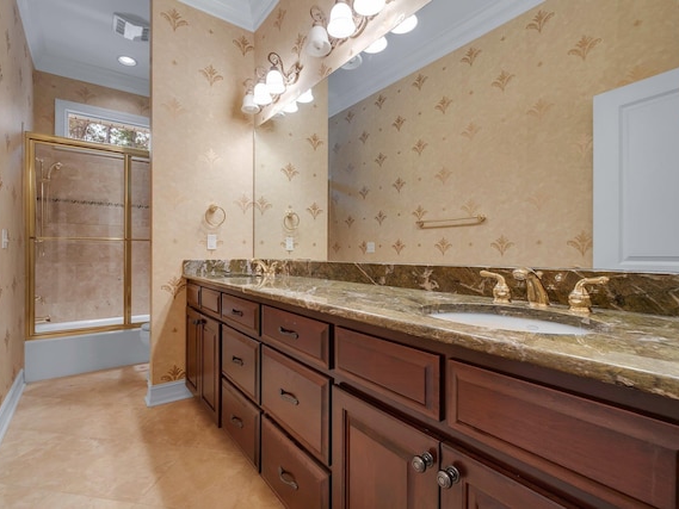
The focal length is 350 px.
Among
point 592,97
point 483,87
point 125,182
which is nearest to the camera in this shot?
point 592,97

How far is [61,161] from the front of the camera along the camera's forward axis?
9.67ft

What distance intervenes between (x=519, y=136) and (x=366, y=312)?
2.44ft

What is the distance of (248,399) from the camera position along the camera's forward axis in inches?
56.5

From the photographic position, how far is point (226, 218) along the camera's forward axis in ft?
7.84

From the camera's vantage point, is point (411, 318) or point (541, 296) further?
point (541, 296)

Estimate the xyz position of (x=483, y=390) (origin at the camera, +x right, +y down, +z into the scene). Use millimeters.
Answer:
(248, 235, 610)

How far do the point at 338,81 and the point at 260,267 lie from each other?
1.22m

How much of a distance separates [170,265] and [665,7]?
236cm

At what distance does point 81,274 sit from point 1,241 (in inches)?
57.6

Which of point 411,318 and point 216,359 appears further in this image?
point 216,359

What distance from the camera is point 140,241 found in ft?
10.5

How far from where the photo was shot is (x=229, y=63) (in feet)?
7.93

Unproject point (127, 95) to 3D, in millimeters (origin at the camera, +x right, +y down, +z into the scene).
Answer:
(-2148, -1601, 3440)

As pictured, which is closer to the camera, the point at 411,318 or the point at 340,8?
the point at 411,318

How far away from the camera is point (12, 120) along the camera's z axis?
212 cm

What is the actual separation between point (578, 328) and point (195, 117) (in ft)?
7.67

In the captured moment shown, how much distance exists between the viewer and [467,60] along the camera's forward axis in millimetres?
1225

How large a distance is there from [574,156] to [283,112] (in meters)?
1.80

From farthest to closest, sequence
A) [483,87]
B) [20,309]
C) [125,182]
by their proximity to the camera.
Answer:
1. [125,182]
2. [20,309]
3. [483,87]

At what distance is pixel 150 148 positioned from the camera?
2119 mm

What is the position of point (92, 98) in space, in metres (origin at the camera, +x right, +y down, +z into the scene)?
(-2.38, -1.50, 3.27)

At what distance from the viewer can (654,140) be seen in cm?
84
